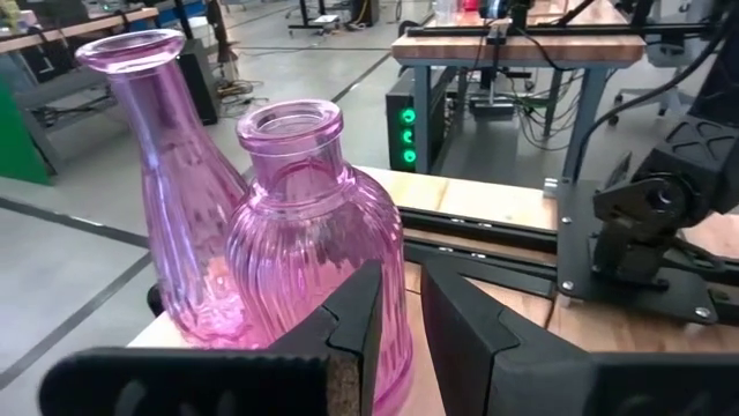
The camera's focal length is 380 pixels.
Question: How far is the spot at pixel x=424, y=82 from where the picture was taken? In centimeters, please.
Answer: 140.9

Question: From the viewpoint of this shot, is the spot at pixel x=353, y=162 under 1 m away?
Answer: nope

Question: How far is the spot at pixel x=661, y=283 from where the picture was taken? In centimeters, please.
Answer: 34.4

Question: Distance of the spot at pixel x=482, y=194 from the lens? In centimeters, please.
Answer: 52.9

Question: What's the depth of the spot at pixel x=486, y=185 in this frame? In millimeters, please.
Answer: 547

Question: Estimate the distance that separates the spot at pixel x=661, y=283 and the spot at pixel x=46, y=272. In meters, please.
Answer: 2.323

